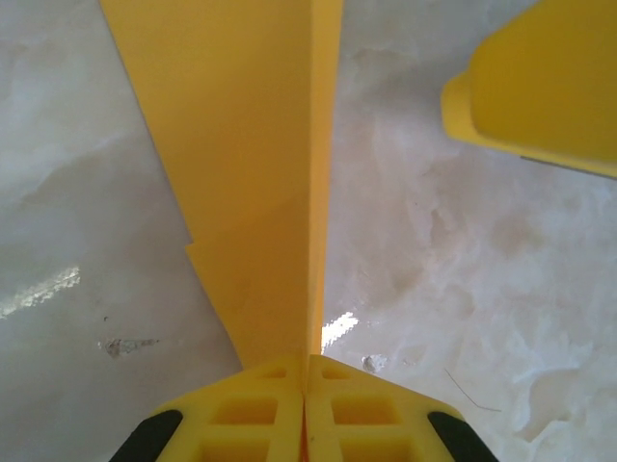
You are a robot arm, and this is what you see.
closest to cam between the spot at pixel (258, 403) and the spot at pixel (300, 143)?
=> the spot at pixel (258, 403)
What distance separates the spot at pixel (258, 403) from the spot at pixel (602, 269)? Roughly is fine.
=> about 20 cm
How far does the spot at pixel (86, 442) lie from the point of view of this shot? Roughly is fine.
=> about 10 cm
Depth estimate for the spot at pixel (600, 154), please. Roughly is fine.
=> about 5 cm
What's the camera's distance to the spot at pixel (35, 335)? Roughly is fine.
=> about 9 cm
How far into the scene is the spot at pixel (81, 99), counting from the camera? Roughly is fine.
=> about 10 cm
